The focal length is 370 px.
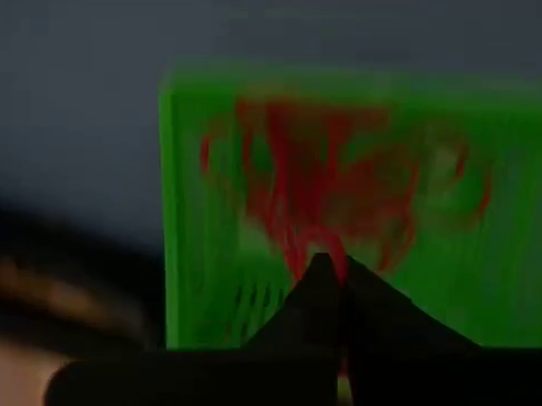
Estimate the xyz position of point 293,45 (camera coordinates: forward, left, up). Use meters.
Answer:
(0.168, -0.010, 0.073)

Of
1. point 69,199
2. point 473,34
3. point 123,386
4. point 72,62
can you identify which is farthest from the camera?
point 69,199

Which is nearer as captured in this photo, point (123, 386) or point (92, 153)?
point (123, 386)

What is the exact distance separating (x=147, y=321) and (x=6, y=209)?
0.335 ft

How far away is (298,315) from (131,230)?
0.552 ft

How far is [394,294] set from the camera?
0.245 feet

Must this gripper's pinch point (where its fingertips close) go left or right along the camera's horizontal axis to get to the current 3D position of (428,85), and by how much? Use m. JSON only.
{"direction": "right", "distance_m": 0.054}

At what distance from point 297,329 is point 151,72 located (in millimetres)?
158

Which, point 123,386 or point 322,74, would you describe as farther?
point 322,74

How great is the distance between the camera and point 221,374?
0.036 m

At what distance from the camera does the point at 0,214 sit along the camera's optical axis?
8.60 inches

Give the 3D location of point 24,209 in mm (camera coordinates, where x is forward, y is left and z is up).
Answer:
(216, 137, -4)

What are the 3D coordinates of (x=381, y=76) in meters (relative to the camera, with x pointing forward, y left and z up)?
(0.168, -0.052, 0.060)

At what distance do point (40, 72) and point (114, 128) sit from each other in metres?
0.042

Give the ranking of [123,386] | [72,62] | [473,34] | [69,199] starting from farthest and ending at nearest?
[69,199] > [72,62] > [473,34] > [123,386]

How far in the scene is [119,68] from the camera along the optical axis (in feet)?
0.597

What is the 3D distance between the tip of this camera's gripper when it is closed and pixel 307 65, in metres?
0.105

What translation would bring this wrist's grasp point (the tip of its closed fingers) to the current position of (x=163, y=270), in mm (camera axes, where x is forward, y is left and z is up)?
(111, 82, -19)

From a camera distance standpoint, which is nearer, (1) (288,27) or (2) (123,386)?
(2) (123,386)

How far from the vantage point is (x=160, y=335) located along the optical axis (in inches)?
7.97

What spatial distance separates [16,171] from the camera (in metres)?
0.208

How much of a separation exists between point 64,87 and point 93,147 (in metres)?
0.031

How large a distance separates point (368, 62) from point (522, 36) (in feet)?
0.228

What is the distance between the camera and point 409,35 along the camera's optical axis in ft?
0.527

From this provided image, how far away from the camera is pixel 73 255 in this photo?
0.702 feet

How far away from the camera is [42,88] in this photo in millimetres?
190

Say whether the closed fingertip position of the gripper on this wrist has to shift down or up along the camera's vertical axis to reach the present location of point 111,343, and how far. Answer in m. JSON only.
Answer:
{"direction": "down", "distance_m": 0.066}
